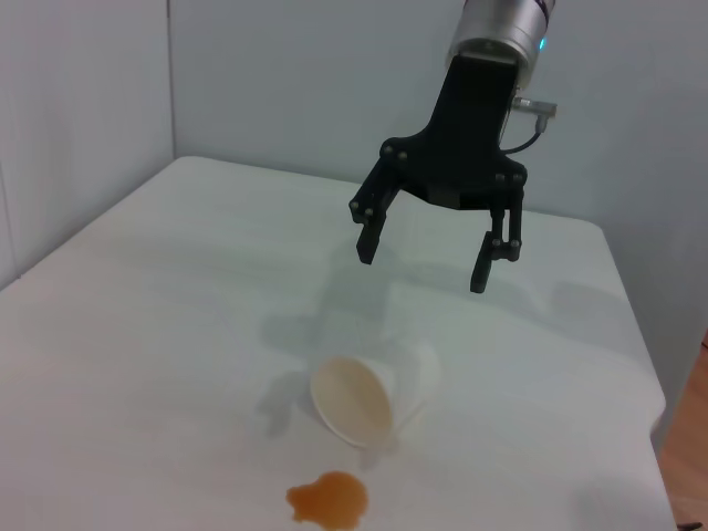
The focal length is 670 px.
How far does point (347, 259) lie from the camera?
75.0 centimetres

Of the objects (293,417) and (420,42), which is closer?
(293,417)

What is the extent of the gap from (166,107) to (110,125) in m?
0.159

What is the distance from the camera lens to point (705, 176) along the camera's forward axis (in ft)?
2.845

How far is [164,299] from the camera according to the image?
63.3 centimetres

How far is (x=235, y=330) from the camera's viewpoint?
0.602 meters

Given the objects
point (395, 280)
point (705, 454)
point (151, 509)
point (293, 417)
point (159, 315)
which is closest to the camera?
point (151, 509)

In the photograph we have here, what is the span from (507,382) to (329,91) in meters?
0.503

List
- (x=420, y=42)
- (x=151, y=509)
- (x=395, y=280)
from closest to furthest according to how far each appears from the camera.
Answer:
(x=151, y=509), (x=395, y=280), (x=420, y=42)

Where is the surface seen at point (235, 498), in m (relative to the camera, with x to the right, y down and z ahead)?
(-0.072, 0.148, 0.437)

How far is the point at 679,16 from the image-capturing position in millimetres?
792

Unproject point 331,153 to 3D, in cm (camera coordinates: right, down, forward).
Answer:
(-2.2, -16.4, 95.6)

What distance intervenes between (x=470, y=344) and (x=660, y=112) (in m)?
0.440

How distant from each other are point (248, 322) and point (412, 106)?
432mm

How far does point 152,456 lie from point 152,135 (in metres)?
0.564

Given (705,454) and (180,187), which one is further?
(705,454)

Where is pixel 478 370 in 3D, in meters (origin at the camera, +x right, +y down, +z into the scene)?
(0.116, 0.089, 0.593)

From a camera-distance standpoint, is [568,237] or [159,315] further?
[568,237]

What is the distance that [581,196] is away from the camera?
0.915 m

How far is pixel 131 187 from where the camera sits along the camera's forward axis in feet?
2.860

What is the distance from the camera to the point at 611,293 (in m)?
0.752

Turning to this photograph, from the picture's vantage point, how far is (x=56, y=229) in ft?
2.350

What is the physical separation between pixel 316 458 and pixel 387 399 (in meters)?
0.074
